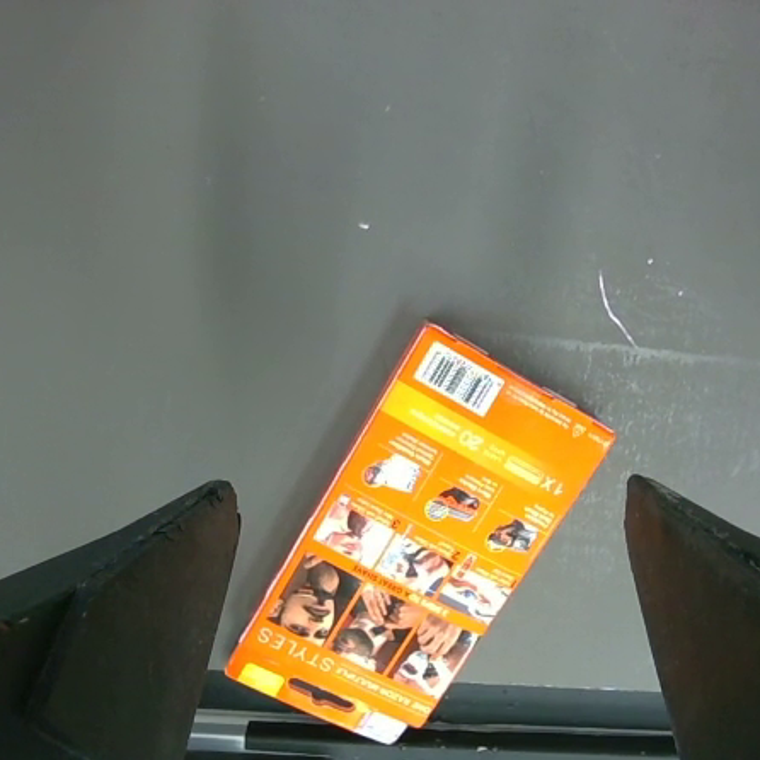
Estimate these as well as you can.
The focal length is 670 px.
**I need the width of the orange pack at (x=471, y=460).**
98 mm

